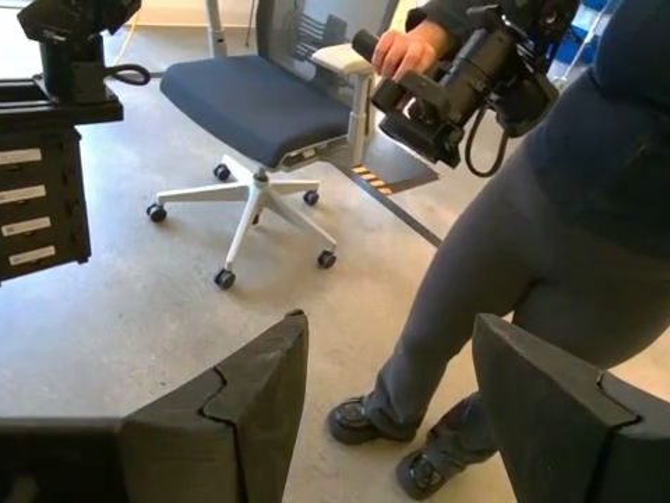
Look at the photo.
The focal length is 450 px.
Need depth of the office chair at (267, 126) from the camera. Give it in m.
The depth is 1.21 m.

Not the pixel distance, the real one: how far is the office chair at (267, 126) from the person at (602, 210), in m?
0.89 m

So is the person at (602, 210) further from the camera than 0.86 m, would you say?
No

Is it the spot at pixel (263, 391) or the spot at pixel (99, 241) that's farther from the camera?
The spot at pixel (99, 241) lies farther out.

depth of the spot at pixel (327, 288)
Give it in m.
Maybe 1.57 m.

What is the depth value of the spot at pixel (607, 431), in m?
0.06 m.

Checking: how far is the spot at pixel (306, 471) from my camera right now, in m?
It's roughly 1.09 m from the lens.

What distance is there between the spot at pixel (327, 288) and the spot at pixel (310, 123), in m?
About 0.57 m.

